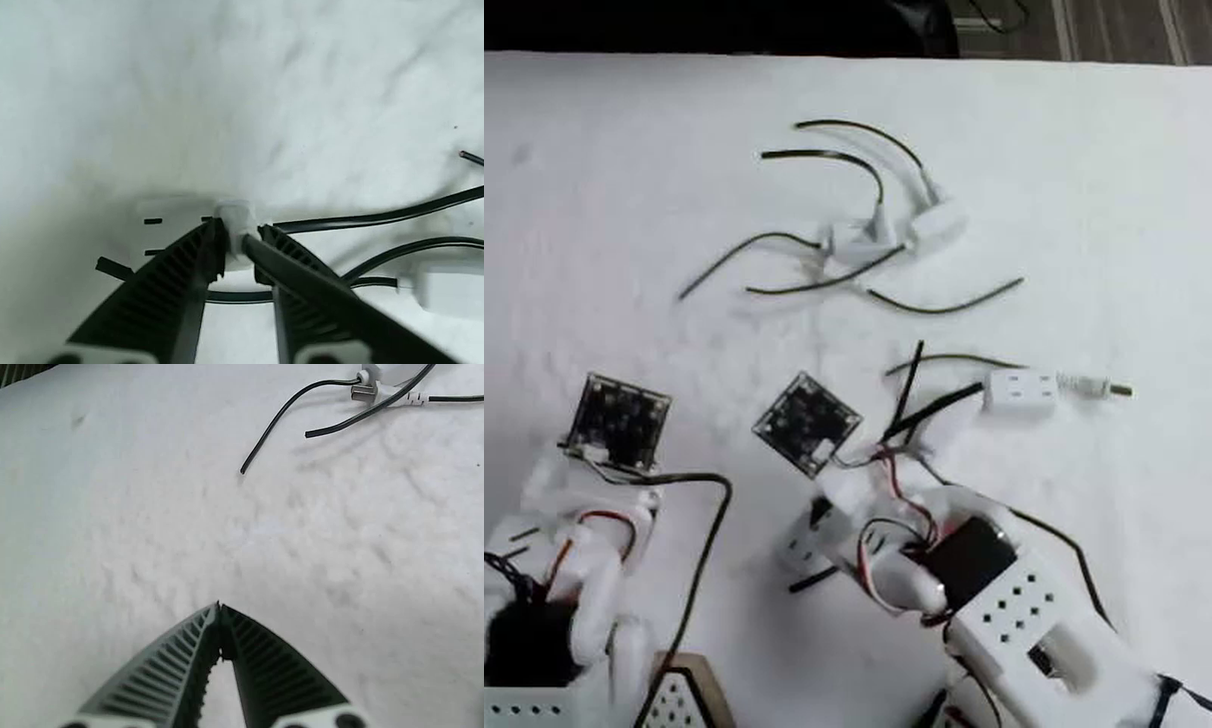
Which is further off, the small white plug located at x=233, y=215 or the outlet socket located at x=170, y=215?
The outlet socket.
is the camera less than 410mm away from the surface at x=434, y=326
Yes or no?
Yes.
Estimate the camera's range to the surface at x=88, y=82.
173mm.
